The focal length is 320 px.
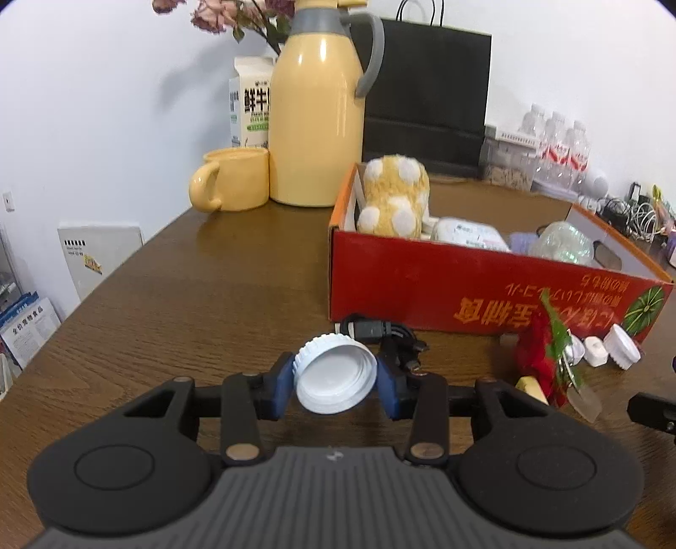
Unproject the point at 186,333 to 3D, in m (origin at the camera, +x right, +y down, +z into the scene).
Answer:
(-0.106, 0.036, 0.206)

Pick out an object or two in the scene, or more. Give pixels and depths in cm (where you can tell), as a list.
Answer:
- dark wood-grain table (203,304): 23.6 cm
- coiled black cable (382,334)
- ribbed white plastic screw cap (336,374): 14.8 cm
- red cardboard box (473,296): 19.5 cm
- fuzzy yellow plush toy (395,201): 25.4 cm

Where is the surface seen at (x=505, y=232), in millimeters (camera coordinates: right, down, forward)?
(238, -71, 395)

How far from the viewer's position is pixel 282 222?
15.16 inches

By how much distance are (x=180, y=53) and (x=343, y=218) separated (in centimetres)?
68.1

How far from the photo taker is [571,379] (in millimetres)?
146

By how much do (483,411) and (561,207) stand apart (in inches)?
16.70

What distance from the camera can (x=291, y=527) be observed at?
3.9 centimetres

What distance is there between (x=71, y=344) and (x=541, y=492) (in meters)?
0.282

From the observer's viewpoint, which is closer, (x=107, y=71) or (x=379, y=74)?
(x=379, y=74)

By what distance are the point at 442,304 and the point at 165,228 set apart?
343 millimetres

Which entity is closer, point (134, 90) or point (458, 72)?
point (458, 72)

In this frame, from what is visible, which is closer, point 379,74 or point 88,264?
point 379,74

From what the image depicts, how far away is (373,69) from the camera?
0.334m

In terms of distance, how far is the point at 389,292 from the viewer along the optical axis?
0.201m

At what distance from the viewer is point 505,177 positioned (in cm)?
50.4

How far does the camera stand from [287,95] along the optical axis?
360mm

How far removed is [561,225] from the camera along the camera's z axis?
22.0 centimetres
